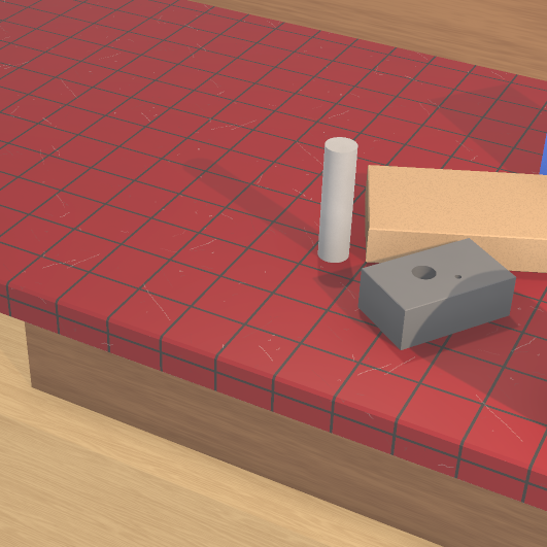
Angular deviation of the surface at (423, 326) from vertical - 0 degrees
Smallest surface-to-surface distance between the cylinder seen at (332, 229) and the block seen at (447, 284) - 0.051 m
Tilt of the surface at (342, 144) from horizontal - 0 degrees
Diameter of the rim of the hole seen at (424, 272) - 0.016 m
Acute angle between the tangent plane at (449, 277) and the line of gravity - 89 degrees
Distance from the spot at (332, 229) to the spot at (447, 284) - 0.100 m
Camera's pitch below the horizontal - 35 degrees
